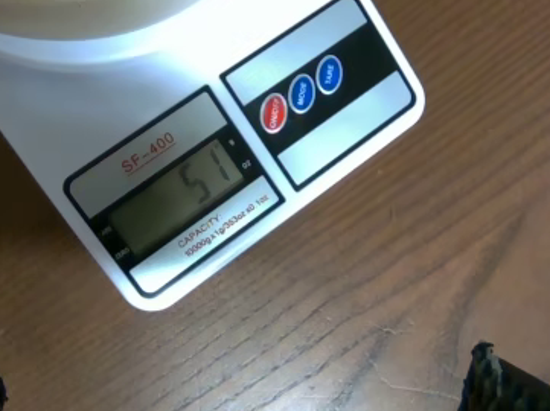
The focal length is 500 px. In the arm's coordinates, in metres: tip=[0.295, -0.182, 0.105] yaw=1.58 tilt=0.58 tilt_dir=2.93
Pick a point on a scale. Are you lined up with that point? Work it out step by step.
Scale: at (200, 163)
Where the gripper would land: (194, 320)
Error right in the image ≈ 0.000 m
Error up in the image ≈ 0.062 m
Image right, in the arm's axes = (cos(yaw), sin(yaw)) = (cos(1.58), sin(1.58)) = (-0.009, 1.000)
Image up, in the arm's axes = (-sin(yaw), cos(yaw)) = (-1.000, -0.009)
Move = error right × image right + error up × image up = 0.000 × (-0.009, 1.000) + 0.062 × (-1.000, -0.009) = (-0.062, -0.001) m
Goal = tip + move = (0.295, -0.182) + (-0.062, -0.001) = (0.233, -0.183) m
Length of the move = √((-0.062)² + (-0.001)²) = 0.062 m
Lined up (within 0.02 m)? 0.062 ≥ 0.02, so no
